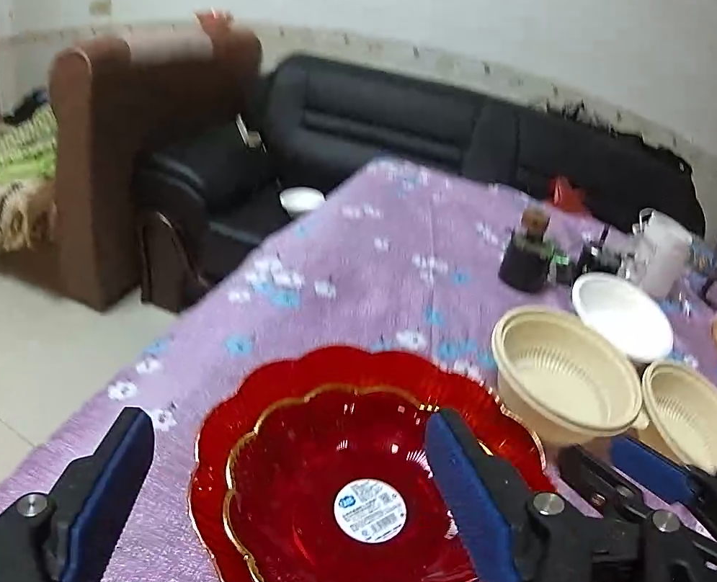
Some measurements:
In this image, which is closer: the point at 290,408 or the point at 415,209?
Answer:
The point at 290,408
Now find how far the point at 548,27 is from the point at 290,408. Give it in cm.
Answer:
180.2 cm
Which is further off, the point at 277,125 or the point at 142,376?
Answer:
The point at 277,125
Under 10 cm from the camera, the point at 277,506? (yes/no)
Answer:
No
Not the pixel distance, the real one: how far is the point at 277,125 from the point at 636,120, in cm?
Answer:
148.1 cm
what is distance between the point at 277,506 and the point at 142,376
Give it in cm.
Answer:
13.5 cm
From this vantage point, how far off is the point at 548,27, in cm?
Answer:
141.6 cm
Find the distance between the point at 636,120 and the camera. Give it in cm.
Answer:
148.2 cm
